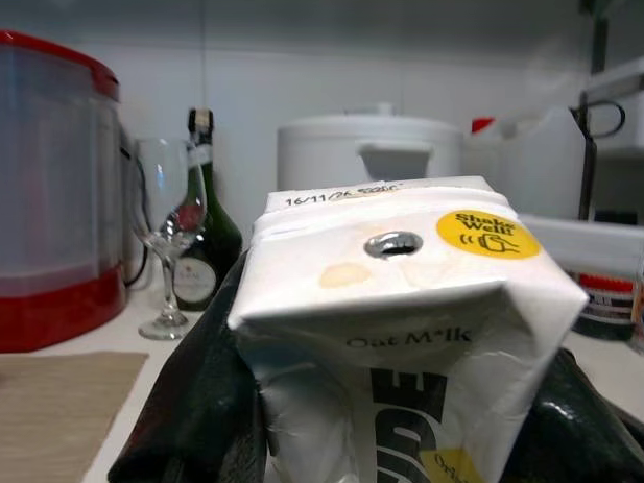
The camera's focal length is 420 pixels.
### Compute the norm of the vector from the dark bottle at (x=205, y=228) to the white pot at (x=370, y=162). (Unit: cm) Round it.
about 21 cm

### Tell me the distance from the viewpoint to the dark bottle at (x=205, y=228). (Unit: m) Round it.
about 0.48 m

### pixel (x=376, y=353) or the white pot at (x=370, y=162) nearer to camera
pixel (x=376, y=353)

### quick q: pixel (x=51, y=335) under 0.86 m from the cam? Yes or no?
yes

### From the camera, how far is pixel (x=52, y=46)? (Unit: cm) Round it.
about 37 cm

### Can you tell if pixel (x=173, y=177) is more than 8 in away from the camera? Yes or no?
yes

